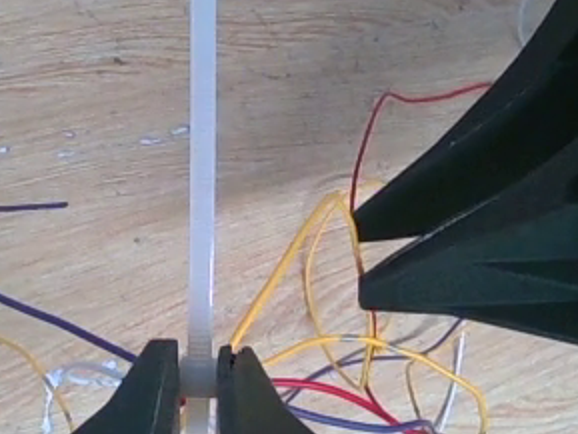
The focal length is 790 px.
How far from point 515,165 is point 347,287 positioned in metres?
0.126

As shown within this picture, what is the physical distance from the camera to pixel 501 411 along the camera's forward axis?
0.386 metres

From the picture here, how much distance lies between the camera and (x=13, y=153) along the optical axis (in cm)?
32.5

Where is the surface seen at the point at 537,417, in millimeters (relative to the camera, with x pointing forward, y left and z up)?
(393, -121, -99)

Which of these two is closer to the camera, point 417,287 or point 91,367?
point 417,287

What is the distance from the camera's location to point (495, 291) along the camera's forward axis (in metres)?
0.244

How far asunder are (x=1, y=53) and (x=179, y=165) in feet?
0.298

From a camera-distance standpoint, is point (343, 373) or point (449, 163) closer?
point (449, 163)

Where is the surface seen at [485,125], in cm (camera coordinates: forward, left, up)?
(25.4, -6.0, 2.8)

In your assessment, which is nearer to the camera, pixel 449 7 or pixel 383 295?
pixel 383 295

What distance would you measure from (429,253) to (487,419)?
17.3 centimetres

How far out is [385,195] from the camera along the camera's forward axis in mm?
275

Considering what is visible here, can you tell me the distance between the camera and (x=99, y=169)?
337mm

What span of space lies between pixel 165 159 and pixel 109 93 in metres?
0.038

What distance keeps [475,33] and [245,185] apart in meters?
0.156

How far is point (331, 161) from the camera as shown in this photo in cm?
38.1

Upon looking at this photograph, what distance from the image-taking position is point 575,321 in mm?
241

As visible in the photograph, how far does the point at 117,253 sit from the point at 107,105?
0.067 meters

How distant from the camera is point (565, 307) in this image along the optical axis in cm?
24.3

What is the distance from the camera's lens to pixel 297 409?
1.137 ft

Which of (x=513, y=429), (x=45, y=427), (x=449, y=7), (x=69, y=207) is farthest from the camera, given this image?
(x=449, y=7)

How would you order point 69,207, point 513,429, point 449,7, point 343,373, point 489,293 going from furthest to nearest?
point 449,7
point 513,429
point 343,373
point 69,207
point 489,293

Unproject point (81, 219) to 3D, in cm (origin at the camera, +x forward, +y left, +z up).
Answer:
(33.0, 8.9, -0.1)
